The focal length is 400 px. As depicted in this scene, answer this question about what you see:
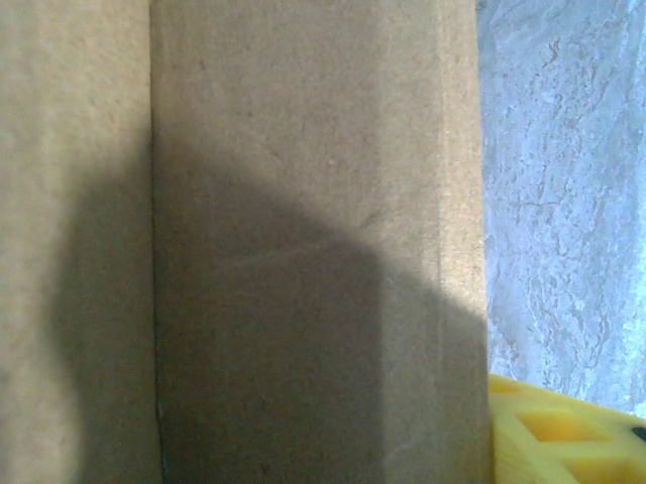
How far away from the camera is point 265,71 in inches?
2.48

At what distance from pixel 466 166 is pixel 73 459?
0.07 metres

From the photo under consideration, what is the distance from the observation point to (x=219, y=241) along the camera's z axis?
0.213ft

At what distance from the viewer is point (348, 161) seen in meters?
0.06

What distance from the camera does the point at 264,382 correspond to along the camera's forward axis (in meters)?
0.06

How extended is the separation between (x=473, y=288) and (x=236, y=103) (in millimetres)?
49

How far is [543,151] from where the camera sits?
20.3cm

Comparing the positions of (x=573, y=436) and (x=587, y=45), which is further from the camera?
(x=587, y=45)

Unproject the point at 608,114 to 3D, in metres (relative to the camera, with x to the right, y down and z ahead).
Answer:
(0.140, -0.064, 0.196)

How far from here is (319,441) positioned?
0.06 metres

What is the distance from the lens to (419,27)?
6.2 cm

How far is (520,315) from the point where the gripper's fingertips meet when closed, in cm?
15.0

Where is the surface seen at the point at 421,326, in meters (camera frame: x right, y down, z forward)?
(0.014, 0.013, 0.061)

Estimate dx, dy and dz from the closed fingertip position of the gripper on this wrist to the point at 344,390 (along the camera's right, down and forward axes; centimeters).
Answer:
(0.1, -1.3, -3.3)

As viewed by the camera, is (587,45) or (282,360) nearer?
(282,360)

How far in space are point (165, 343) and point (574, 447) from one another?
0.217 feet

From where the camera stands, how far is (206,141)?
2.57 inches

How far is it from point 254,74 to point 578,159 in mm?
195

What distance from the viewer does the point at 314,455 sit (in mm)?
60

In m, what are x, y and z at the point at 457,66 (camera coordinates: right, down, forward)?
(0.021, -0.029, 0.065)

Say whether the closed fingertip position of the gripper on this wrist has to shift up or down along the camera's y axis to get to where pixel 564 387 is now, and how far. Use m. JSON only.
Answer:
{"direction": "down", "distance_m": 0.039}

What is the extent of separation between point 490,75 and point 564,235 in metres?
0.09

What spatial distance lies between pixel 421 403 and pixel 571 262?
0.585 feet

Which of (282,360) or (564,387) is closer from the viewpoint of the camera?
(282,360)

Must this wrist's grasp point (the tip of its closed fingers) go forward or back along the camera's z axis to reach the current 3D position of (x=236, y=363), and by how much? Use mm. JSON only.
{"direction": "back", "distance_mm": 29}
